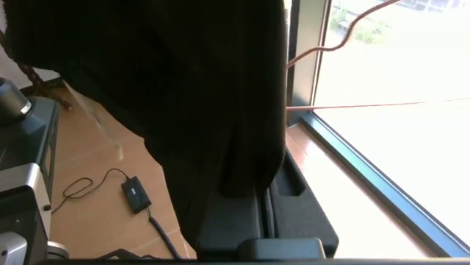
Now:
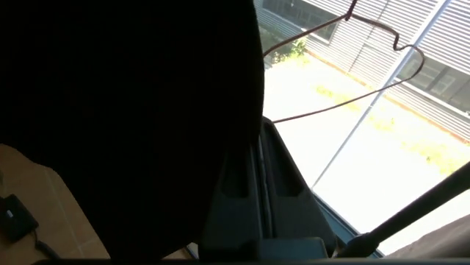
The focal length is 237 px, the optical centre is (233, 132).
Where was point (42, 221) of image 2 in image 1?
[154, 201]
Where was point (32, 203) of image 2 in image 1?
[147, 185]
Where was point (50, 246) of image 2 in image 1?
[158, 222]
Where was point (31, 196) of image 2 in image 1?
[146, 179]
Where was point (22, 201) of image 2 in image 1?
[140, 182]
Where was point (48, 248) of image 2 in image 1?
[157, 223]
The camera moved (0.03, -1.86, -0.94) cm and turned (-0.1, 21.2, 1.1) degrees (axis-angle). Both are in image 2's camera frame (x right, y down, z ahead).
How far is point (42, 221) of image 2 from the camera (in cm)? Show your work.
Same point in image 1: (154, 201)
Lens distortion: small
Without the rotation = (154, 201) rotated by (0.1, -21.2, -1.1) degrees = (39, 219)
Shift in x = 39 - 42 = -3 px, too small to triangulate
Estimated depth ≈ 107.8 cm
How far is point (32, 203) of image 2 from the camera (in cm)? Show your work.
Same point in image 1: (147, 185)
Lens distortion: small
Without the rotation = (147, 185) rotated by (0.1, -21.2, -1.1) degrees = (27, 201)
Shift in x = 27 - 32 = -5 px, too small to triangulate
Estimated depth ≈ 112.8 cm
